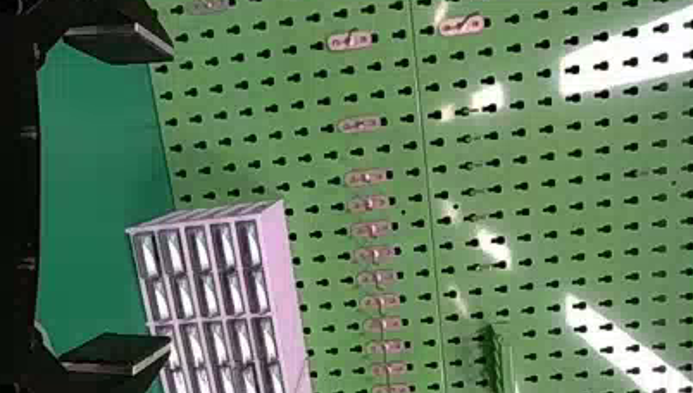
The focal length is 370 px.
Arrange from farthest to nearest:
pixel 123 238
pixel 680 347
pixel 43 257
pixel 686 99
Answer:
pixel 680 347, pixel 686 99, pixel 123 238, pixel 43 257

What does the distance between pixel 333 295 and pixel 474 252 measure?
0.955 ft

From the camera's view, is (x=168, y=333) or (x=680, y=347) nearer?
(x=168, y=333)

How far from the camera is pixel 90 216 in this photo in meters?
0.53

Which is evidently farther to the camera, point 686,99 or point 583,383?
point 583,383

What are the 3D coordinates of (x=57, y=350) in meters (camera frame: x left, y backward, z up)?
(0.355, -0.458, -0.190)

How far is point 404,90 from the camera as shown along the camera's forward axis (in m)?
0.71

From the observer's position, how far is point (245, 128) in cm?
71.0

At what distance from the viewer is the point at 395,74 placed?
676mm

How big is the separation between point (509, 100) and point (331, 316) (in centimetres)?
53.6

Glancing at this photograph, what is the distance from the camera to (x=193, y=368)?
623 mm

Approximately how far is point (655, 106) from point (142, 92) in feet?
3.04

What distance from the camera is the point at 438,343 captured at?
2.463 feet

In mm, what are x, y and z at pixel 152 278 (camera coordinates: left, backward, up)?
(311, -598, -132)

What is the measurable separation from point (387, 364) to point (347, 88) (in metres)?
0.56

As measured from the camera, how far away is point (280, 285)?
640 millimetres

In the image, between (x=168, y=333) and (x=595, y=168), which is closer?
(x=168, y=333)

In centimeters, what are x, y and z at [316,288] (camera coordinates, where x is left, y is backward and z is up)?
(6.0, -75.0, -18.6)

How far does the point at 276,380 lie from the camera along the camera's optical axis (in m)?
0.61

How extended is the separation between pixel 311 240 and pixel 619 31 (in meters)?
0.67

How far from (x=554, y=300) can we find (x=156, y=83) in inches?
34.51

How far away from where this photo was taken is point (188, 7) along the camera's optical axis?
0.68 meters

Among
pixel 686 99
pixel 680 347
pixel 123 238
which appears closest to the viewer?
pixel 123 238
